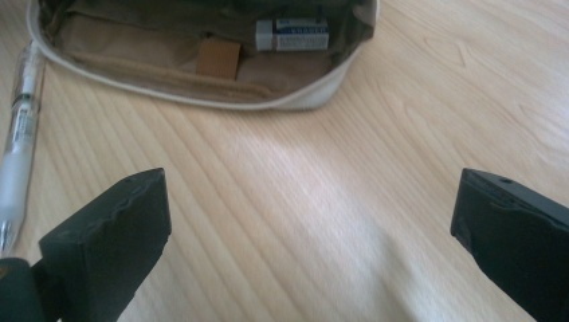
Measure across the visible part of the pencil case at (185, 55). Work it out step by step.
Actual size ≈ 19.2 cm
Opposite edges: (44, 55), (356, 55)
Size in the image = 356 - 44 = 312 px
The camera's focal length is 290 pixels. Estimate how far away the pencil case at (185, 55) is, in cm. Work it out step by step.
Distance from the camera = focal length · actual size / size in the image = 290 · 19.2 / 312 = 17.8 cm
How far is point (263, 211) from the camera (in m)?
0.141
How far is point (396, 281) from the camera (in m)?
0.123
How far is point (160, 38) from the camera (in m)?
0.194
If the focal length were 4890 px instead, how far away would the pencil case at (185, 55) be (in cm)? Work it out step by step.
Distance from the camera = focal length · actual size / size in the image = 4890 · 19.2 / 312 = 300.9 cm
